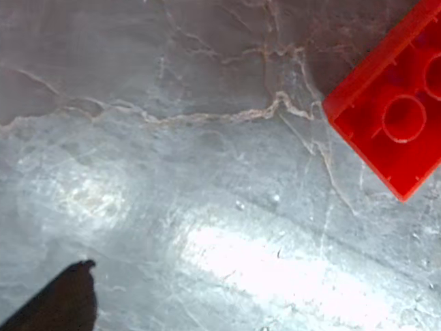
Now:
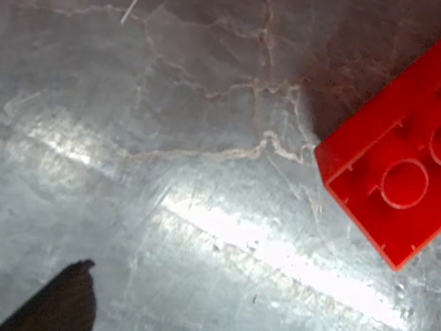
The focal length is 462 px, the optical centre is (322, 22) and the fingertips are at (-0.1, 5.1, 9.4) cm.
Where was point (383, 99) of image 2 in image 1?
[379, 48]
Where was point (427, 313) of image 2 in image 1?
out of view
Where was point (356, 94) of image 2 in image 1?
[355, 51]
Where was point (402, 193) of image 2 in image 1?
[402, 128]
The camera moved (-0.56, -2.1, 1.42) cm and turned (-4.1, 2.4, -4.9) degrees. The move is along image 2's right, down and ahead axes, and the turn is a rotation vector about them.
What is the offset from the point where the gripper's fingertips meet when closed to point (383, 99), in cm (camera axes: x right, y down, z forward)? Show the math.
Match in image 1: (379, 48)
Lens distortion: small
Without the rotation = (379, 48) rotated by (4.1, -2.4, 4.9) degrees = (358, 19)
Parallax in y = 19 - 99 = -80 px
Pixels from centre = 19 - 22 = -3 px
Depth = (focal length * move down - pixels from centre * move ahead) / parallax = (462 * (-2.1) - (-3) * 1.42) / (-80) = (-970.2 - (-4.26)) / (-80) = -965.94 / (-80) = 12.1 cm
Right of the camera = (x - centre x) * depth / focal length = (383 - 322) * 12.1 / 462 = 1.6 cm
Down from the camera = (y - centre y) * depth / focal length = (99 - 22) * 12.1 / 462 = 2.0 cm
Offset = (right, down, depth) - fingertips = (1.6, 2.0, 12.1) - (-0.1, 5.1, 9.4) = (1.7, -3.1, 2.7) cm
Between the fingers? no
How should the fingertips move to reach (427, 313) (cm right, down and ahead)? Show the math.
Match in image 1: out of view, so can't triangulate
Depth by eye ≈ 15.2 cm
Right of the camera ≈ 3.4 cm
Down from the camera ≈ 9.0 cm
Offset = (right, down, depth) - fingertips = (3.4, 9.0, 15.2) - (-0.1, 5.1, 9.4) = (3.5, 3.9, 5.8) cm
Between the fingers? no
